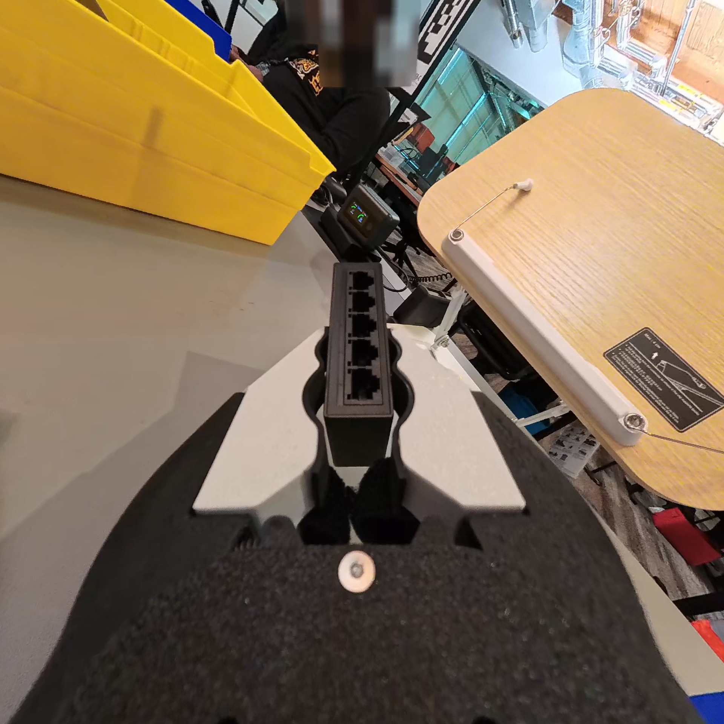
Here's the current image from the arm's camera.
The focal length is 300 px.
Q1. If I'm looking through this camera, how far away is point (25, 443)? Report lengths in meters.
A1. 0.112 m

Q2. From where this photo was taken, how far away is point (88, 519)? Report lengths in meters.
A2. 0.109 m

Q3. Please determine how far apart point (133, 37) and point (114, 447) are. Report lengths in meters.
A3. 0.392 m

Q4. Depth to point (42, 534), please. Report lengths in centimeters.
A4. 10.0 cm

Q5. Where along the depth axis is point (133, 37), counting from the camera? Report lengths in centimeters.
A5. 28.6 cm

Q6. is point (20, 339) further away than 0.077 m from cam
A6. yes

